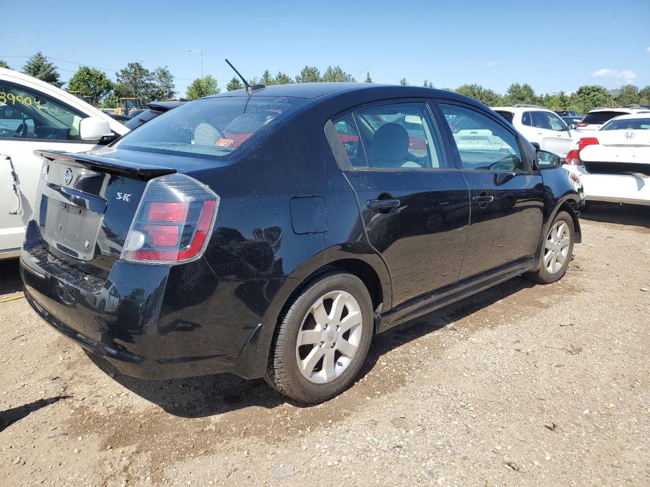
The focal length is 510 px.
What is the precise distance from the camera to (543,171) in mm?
4375

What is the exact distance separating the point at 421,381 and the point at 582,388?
967mm

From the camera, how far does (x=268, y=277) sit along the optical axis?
7.72ft

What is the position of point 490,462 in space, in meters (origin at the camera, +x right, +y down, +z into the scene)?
(0.78, 1.03, 2.39)

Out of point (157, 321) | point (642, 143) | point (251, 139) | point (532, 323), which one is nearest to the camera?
point (157, 321)

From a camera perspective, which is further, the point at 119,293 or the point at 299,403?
the point at 299,403

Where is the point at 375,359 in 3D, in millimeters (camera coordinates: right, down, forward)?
(332, 771, 3371)

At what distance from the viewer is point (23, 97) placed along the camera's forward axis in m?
4.54

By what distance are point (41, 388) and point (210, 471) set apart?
4.27 ft

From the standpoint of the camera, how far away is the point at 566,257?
16.3 feet

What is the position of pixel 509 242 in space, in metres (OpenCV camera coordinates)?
(1.45, -0.01, 3.97)

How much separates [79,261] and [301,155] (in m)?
1.19

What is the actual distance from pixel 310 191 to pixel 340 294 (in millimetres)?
593

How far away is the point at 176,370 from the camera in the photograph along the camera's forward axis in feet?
7.53

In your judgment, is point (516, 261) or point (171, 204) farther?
point (516, 261)

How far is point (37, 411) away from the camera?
271 centimetres

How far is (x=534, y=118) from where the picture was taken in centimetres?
1232

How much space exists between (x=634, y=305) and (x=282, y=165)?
11.9 feet

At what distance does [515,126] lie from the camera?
12.1 metres

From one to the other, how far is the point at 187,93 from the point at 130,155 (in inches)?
2955

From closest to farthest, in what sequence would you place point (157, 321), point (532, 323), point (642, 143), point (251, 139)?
point (157, 321) → point (251, 139) → point (532, 323) → point (642, 143)

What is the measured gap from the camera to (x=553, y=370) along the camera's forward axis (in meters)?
3.29

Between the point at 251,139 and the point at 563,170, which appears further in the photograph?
the point at 563,170
